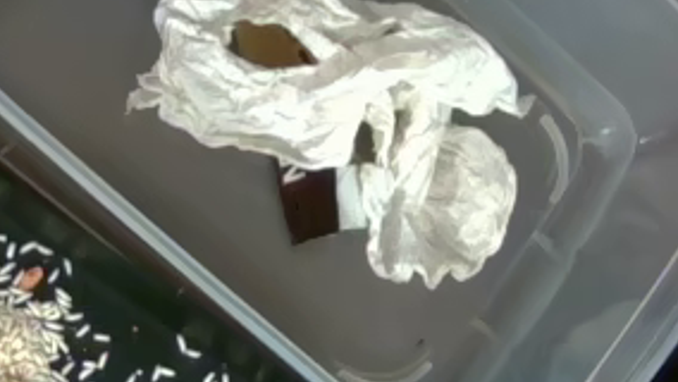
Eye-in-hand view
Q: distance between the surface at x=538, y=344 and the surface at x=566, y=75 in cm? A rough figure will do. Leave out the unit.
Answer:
13
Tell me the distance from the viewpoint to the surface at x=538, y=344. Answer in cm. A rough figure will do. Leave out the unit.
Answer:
30
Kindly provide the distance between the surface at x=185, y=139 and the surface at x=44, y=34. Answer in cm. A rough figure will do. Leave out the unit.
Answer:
7
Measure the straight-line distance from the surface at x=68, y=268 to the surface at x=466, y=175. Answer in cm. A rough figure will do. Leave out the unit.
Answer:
16
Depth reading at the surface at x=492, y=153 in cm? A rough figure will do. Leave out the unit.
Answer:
32
